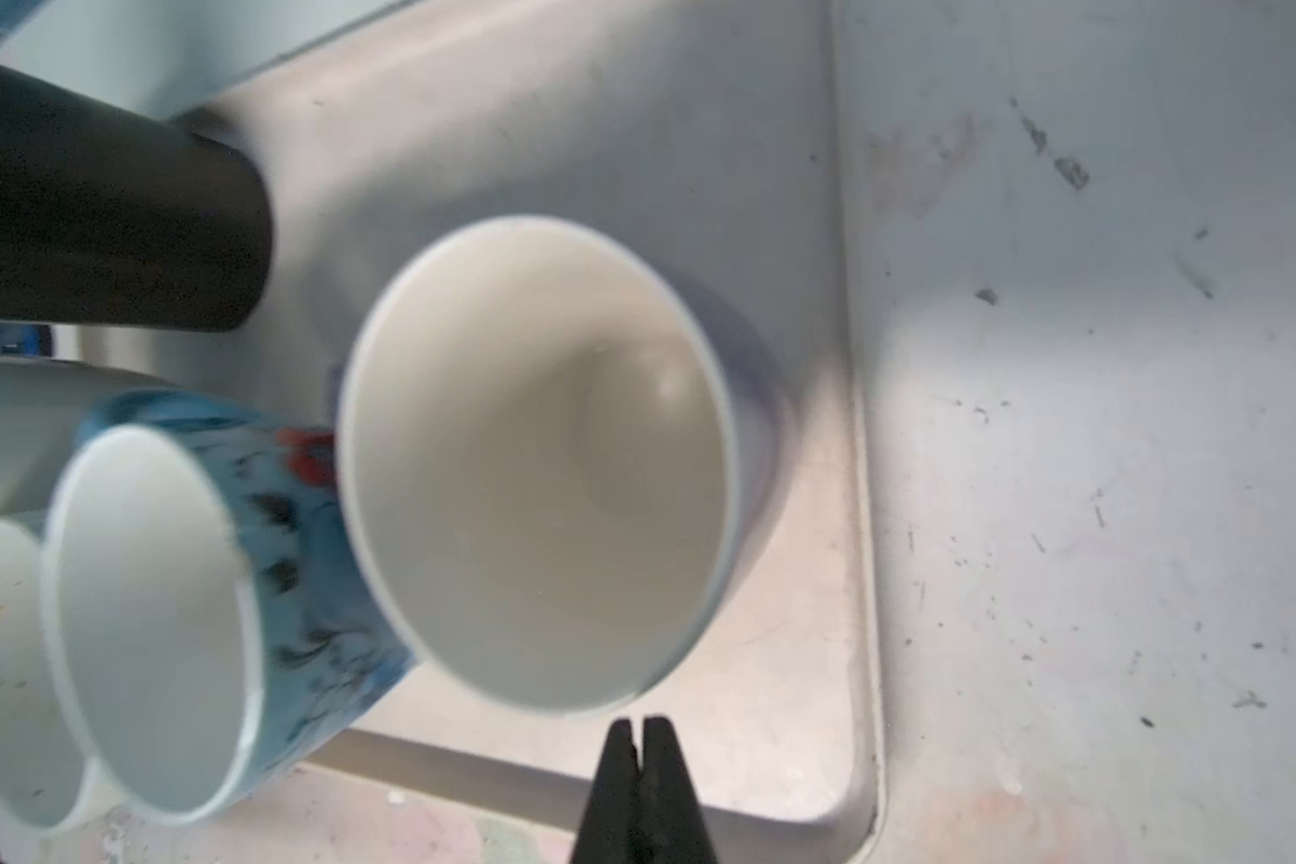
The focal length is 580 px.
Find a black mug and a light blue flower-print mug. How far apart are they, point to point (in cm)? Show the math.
Black mug: at (41, 204), depth ≈ 18.7 cm
Light blue flower-print mug: at (196, 723), depth ≈ 15.2 cm
Offset across the image ≈ 15.8 cm
Depth offset = 18.7 - 15.2 = 3.5 cm
Total distance = √(offset across the image² + depth offset²) = √(15.8² + 3.5²) = 16.2 cm
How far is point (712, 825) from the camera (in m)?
0.187
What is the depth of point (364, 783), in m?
0.256
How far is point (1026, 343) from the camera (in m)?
0.150
